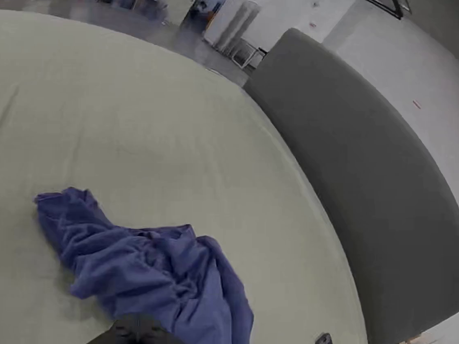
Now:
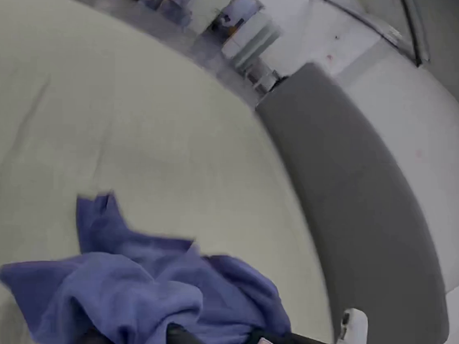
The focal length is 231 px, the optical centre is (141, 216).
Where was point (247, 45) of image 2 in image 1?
[228, 28]
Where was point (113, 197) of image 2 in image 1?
[90, 194]
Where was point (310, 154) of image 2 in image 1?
[306, 122]
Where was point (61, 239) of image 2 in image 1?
[38, 242]
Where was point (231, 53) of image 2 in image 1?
[213, 38]
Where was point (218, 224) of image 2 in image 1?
[214, 206]
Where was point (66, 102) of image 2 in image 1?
[36, 110]
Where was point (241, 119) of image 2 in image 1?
[229, 98]
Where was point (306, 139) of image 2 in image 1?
[299, 106]
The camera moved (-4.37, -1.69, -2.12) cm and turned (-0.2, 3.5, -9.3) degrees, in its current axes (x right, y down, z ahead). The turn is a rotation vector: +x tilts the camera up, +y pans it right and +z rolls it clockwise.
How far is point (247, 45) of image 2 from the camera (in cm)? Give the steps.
Match in image 1: (228, 28)
Lens distortion: too large to triangulate
Depth by eye ≈ 479.6 cm
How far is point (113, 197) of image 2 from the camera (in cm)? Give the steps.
Match in image 1: (90, 194)
Lens distortion: small
Without the rotation = (90, 194) rotated by (0.2, -3.5, 9.3) degrees = (79, 184)
Parallax in x = 79 - 113 = -34 px
Pixels from centre = 79 - 141 = -62 px
Depth = (focal length × move right - pixels from centre × move ahead) / parallax = (231 × (-4.37) - (-62) × (-2.12)) / (-34) = (-1009.47 - 131.44) / (-34) = -1140.91 / (-34) = 33.6 cm
